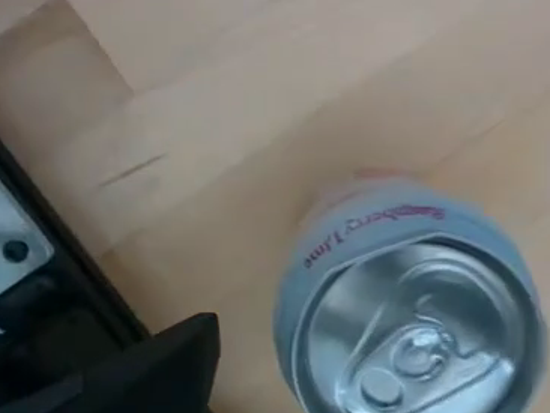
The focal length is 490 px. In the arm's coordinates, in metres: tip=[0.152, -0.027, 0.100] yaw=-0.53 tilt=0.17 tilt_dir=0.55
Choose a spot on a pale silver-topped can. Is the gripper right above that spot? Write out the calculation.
Pale silver-topped can: pixel (407, 350)
Spot straight below the gripper: (386, 326)
Error right in the image ≈ 0.006 m
Error up in the image ≈ -0.006 m
Image right, in the arm's axes = (cos(yaw), sin(yaw)) = (cos(-0.53), sin(-0.53)) = (0.863, -0.506)
Image up, in the arm's axes = (-sin(yaw), cos(yaw)) = (0.506, 0.863)
Move = error right * image right + error up * image up = 0.006 * (0.863, -0.506) + (-0.006) * (0.506, 0.863) = (0.002, -0.008) m
Target = tip + move = (0.152, -0.027) + (0.002, -0.008) = (0.154, -0.035) m
Length of the move = sqrt(0.002^2 + (-0.008)^2) = 0.008 m
Lined up (within 0.02 m)? 0.008 < 0.02, so yes
